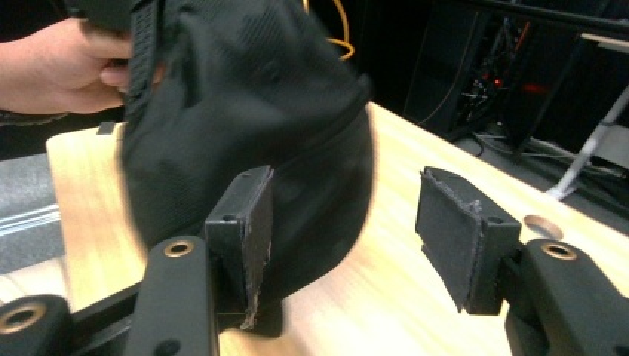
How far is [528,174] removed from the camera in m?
1.700

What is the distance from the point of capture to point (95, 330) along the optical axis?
2.57 inches

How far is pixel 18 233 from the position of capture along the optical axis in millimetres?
1146

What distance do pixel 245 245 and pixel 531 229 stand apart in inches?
18.93

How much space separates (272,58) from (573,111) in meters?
2.243

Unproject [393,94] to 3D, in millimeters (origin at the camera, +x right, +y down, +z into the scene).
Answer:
(428, -448, 1730)

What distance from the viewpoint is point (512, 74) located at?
6.110 ft

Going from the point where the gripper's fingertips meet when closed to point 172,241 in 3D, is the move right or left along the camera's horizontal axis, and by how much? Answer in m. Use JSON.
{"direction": "left", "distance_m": 0.039}

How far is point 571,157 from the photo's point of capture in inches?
72.04

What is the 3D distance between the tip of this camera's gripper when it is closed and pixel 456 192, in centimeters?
4.0

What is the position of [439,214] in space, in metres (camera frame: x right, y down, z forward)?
(0.035, 0.010, 0.090)

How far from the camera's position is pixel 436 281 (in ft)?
1.148

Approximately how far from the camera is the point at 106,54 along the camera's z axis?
8.40 inches

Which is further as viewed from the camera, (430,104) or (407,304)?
(430,104)

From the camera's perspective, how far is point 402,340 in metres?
0.292

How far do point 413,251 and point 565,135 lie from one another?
2.031m

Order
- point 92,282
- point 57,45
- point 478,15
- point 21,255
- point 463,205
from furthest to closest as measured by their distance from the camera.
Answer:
point 478,15 → point 21,255 → point 92,282 → point 57,45 → point 463,205

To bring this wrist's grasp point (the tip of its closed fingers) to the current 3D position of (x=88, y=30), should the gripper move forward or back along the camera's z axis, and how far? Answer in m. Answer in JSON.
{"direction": "forward", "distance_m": 0.095}

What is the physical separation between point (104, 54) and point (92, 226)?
0.235 metres

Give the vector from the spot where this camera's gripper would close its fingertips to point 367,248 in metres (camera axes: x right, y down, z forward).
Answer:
(0.054, 0.077, 0.268)

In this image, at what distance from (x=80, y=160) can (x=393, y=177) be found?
46.4 cm

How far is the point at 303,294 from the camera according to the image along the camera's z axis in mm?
322

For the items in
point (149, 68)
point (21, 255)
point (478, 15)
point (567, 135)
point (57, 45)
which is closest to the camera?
point (149, 68)

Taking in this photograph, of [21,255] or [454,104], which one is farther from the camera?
[454,104]

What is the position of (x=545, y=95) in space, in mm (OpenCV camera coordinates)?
(1044, -370, 1445)

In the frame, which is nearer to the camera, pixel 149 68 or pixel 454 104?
pixel 149 68

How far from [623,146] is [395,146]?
135.7 centimetres
